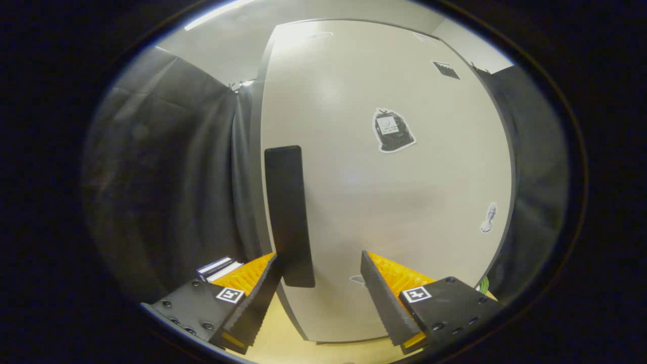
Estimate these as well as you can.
The distance between the lens and pixel 339,185 is 13 cm.
Checking pixel 222,115 against pixel 312,120, the one with less depth is pixel 312,120.
Pixel 383,86 lies at roughly 12 cm from the camera.
Relative to the camera, pixel 291,170 sits at a depth of 11 cm.
